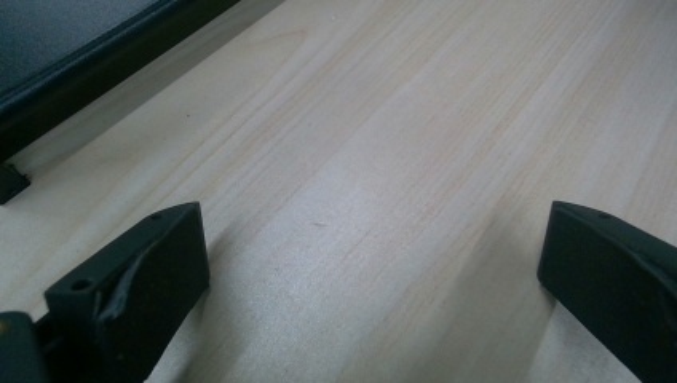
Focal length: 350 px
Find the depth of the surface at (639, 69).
Approx. 17.8 centimetres.
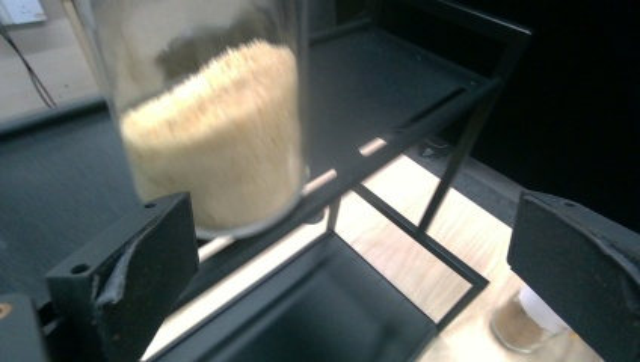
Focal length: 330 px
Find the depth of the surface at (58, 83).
Approx. 122.9 centimetres.
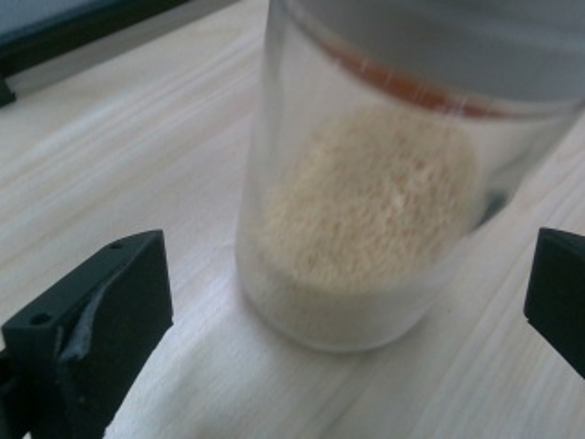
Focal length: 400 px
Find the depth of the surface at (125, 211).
Approx. 17.7 centimetres.
